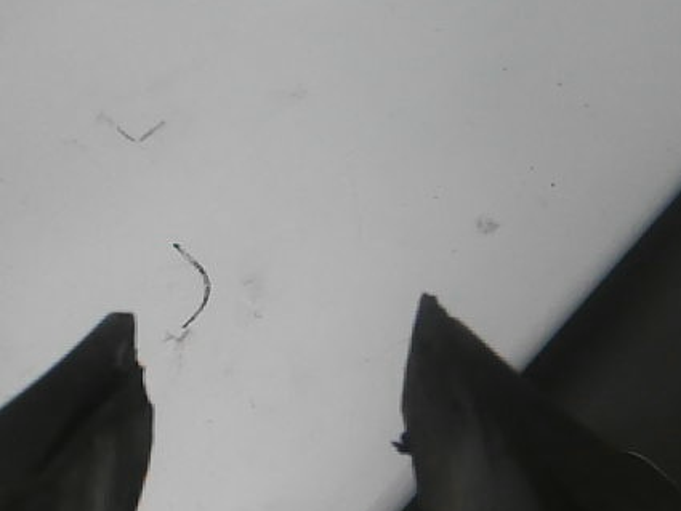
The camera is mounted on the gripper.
Work out how much farther the surface at (582,148) lies from the camera than the surface at (574,473) does. (Unit: millimeters)
324
in the picture how much farther away the surface at (676,178) is than the surface at (170,474)
(Unit: millimeters)
72
What depth would a depth sensor at the camera report for the surface at (130,122)? (Unit: millimeters)
397
